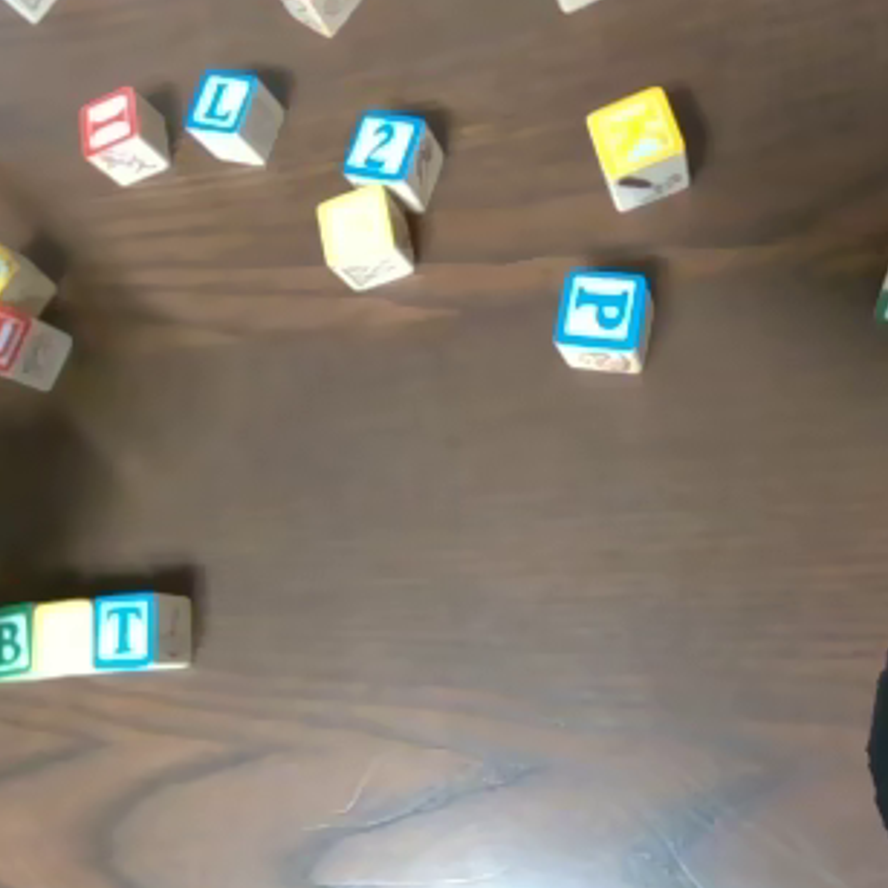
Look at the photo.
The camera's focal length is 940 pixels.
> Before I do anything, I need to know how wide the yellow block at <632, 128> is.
Roughly 0.029 meters
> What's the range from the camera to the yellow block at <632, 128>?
Roughly 0.353 meters
